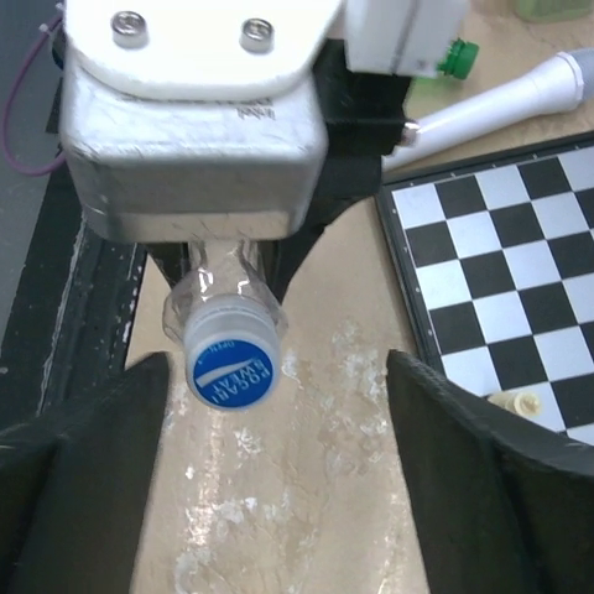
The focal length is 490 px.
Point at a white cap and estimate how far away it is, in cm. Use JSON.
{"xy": [232, 343], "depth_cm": 14.6}
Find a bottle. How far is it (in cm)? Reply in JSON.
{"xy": [224, 314], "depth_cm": 15.4}
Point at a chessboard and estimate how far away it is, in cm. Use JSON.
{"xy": [529, 250], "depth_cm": 38.5}
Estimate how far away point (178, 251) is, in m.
0.183
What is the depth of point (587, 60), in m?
0.395
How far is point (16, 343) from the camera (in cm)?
42.1
